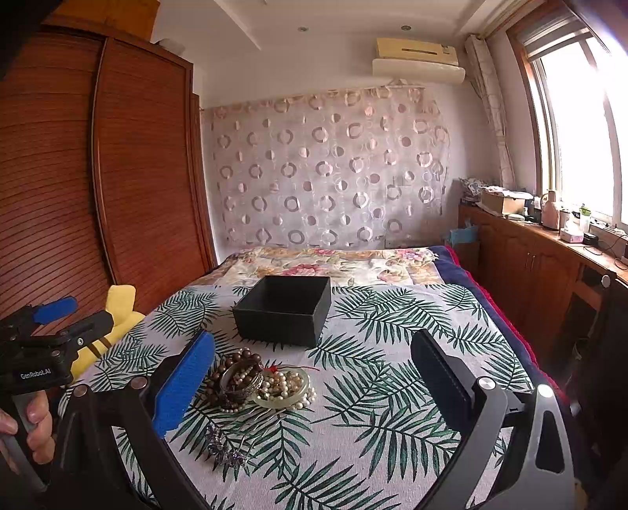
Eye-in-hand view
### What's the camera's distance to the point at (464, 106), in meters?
Approximately 1.609m

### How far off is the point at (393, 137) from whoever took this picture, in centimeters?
Approximately 185.6cm

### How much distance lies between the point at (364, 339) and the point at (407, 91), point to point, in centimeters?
Approximately 229.1cm

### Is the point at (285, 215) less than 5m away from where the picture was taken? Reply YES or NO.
YES

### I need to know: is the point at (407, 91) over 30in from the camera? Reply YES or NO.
YES

